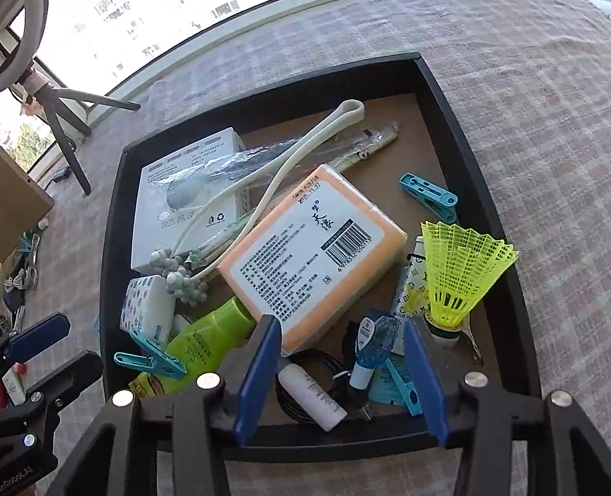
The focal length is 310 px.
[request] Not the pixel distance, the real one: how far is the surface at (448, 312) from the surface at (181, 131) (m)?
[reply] 0.306 m
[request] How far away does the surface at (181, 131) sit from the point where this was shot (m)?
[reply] 0.296 m
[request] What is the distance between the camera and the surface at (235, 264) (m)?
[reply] 0.210 m
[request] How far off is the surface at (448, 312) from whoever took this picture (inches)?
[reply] 6.5 in
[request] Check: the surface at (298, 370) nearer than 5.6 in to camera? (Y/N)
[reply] N
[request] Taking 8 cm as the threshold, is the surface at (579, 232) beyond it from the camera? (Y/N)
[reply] Y
